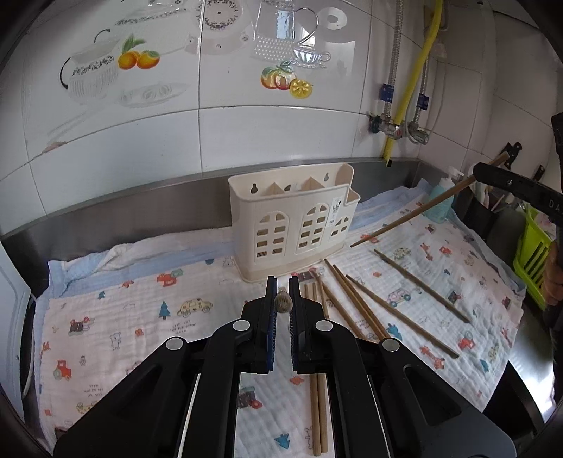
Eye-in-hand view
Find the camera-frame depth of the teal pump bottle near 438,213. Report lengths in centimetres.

48.3 cm

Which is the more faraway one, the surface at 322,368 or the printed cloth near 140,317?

the printed cloth near 140,317

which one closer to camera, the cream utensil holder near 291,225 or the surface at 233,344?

the surface at 233,344

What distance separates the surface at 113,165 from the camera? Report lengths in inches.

9.9 in

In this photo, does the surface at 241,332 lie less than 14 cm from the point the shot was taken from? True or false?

true

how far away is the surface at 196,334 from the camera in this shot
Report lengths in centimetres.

22.9 cm

